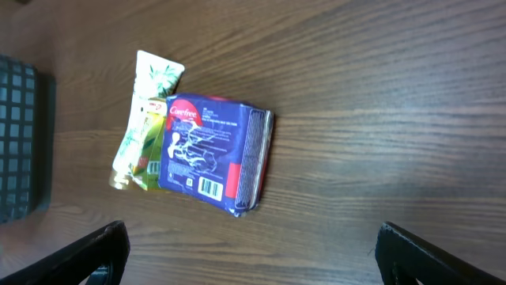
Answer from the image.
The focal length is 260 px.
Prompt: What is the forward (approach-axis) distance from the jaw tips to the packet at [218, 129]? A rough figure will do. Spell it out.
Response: nineteen centimetres

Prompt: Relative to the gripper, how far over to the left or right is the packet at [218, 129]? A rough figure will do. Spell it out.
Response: left: four centimetres

